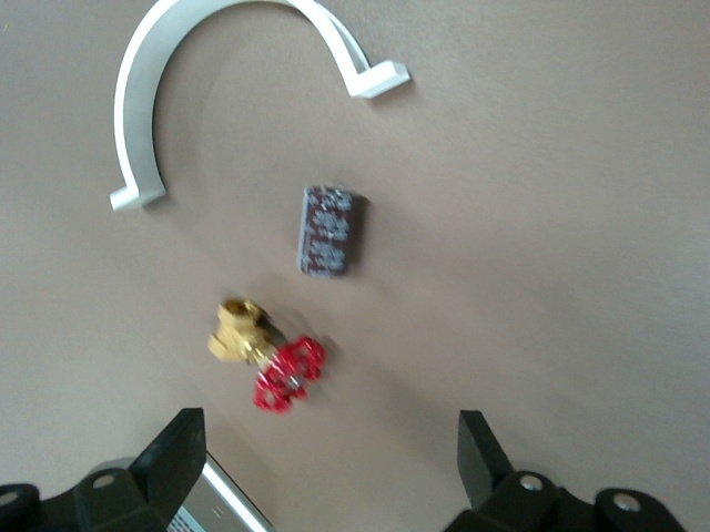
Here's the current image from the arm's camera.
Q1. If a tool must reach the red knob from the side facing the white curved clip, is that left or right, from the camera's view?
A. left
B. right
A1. A. left

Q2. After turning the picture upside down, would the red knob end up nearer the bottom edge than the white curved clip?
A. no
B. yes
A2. A. no

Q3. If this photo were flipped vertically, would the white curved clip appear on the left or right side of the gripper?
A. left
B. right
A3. A. left

